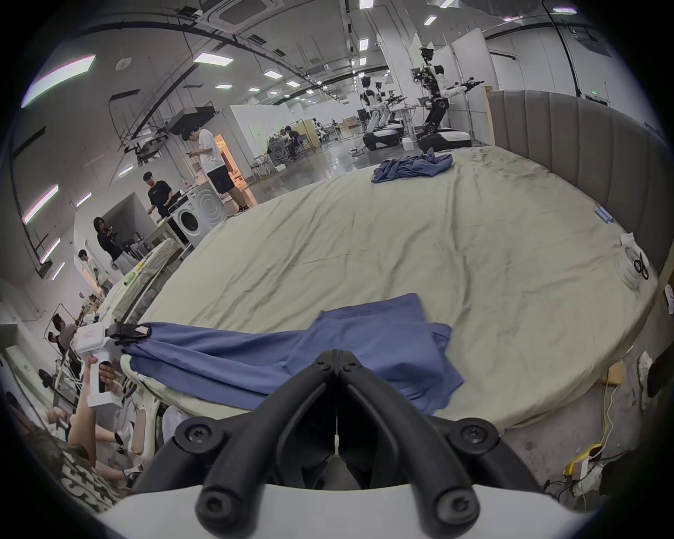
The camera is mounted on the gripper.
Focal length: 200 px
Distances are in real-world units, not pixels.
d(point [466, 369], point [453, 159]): 93.6 cm
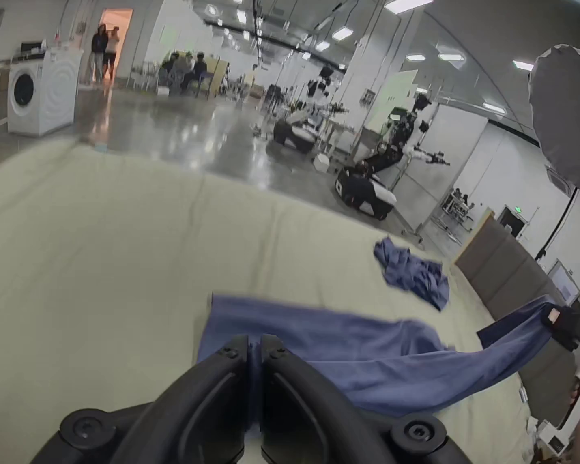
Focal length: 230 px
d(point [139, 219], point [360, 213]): 242.7 cm
